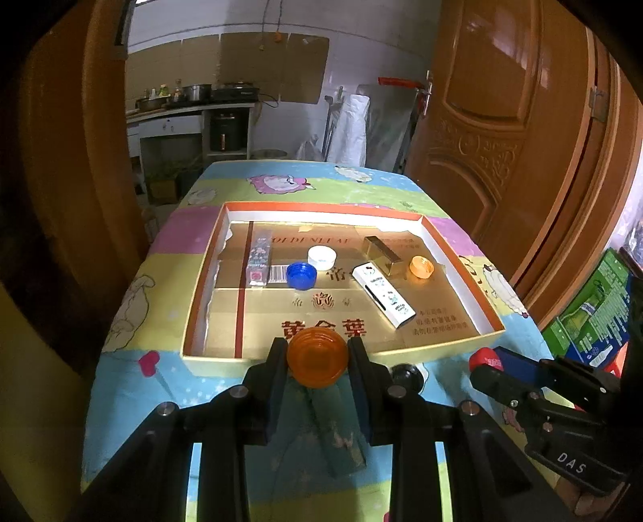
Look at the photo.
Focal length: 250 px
Out of the surface at x=526, y=260 and the dark box @ x=337, y=437, which one is the farther away?
Answer:
The surface at x=526, y=260.
Along the viewing direction, how far away is the shallow gold tray @ x=453, y=348?
Answer:
19.3 cm.
What distance separates the translucent orange cap @ x=317, y=357 from the camera?
Answer:
11.5 cm.
How much distance separates the camera from the surface at x=413, y=253?
Answer:
32.0 cm.
Is the surface at x=285, y=151 at a shallower depth than the surface at x=455, y=149? Yes or no?
Answer:
No.
Is the surface at x=409, y=145 nearer the camera than the surface at x=122, y=160 is? Yes or no?
Answer:
No.
Tell me the distance from the viewpoint to the surface at x=365, y=445.
Answer:
14.6 cm.
